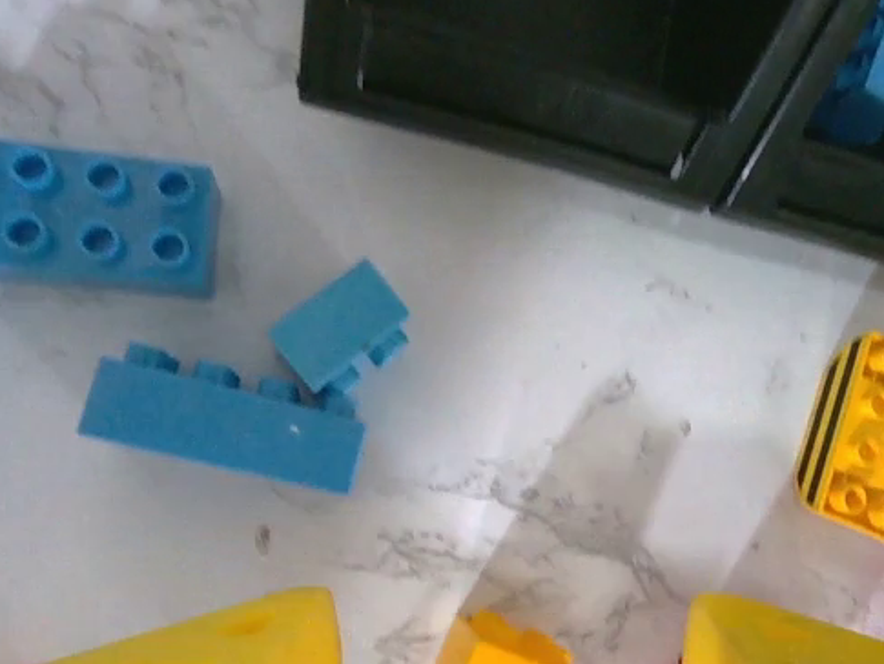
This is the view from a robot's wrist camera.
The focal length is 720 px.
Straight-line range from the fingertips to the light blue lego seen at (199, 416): 107 mm.
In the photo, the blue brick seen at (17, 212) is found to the left of the gripper.
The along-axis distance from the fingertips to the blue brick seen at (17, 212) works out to 102 mm.
